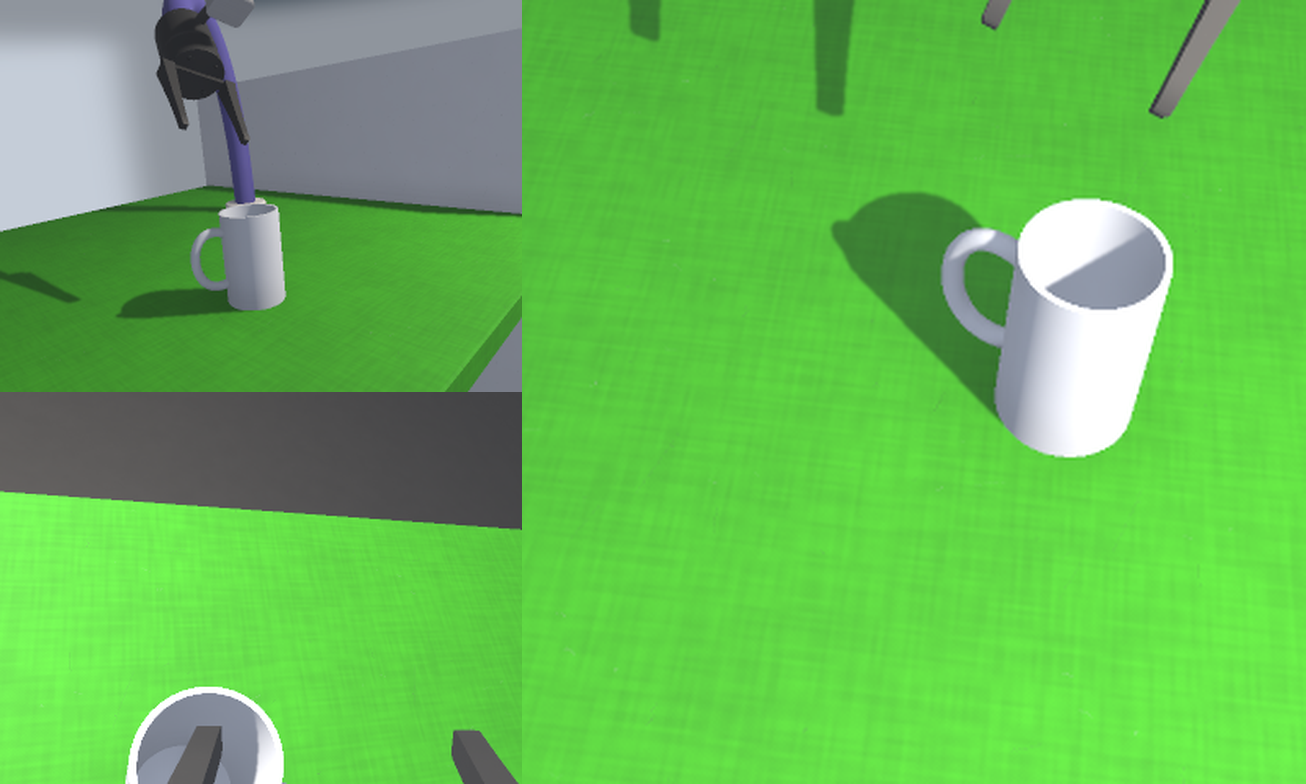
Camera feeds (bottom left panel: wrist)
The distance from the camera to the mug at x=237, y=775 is 287 millimetres.
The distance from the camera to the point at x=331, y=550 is 423 millimetres.
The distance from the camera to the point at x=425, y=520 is 1616 millimetres.
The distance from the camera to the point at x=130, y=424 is 1489 millimetres.
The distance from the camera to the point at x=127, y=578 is 362 millimetres.
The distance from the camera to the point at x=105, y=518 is 383 millimetres.
